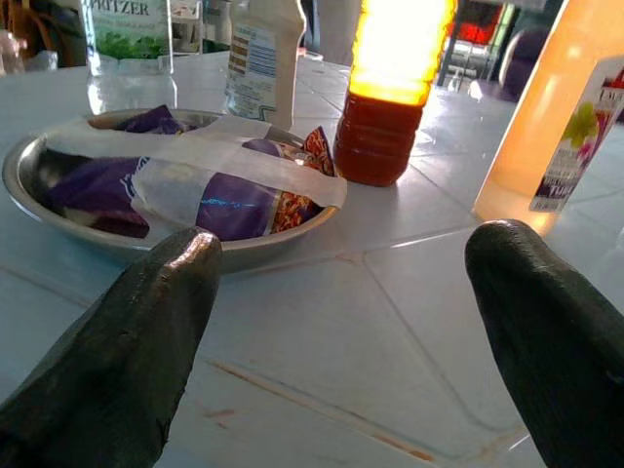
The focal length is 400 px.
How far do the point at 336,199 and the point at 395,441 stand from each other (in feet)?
0.379

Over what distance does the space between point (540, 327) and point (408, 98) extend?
0.239 metres

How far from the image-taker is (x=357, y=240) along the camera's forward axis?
23.6 cm

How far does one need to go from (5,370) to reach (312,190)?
141mm

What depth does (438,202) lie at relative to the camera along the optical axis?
0.303m

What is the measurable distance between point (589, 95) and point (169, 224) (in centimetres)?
24.4

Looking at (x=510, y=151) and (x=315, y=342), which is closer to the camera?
(x=315, y=342)

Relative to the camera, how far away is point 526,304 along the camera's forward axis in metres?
0.074

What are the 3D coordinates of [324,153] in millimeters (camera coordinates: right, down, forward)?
(8, -47, 237)

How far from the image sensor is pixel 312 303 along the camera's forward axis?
0.595 feet

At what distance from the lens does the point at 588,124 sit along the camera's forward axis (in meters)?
0.234

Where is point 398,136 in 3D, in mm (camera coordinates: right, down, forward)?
(65, -70, 293)

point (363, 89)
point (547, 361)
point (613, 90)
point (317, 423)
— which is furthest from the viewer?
point (363, 89)

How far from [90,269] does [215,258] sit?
10.9cm

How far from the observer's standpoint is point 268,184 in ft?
0.623

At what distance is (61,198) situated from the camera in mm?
175

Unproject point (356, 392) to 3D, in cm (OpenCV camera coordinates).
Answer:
(1.7, 6.0, 14.5)

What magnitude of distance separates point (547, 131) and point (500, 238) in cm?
20.1

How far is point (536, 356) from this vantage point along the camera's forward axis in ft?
0.229

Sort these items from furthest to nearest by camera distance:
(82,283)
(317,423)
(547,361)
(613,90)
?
1. (613,90)
2. (82,283)
3. (317,423)
4. (547,361)

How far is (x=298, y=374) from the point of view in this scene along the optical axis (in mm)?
147

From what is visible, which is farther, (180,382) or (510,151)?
(510,151)

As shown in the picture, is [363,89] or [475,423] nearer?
[475,423]
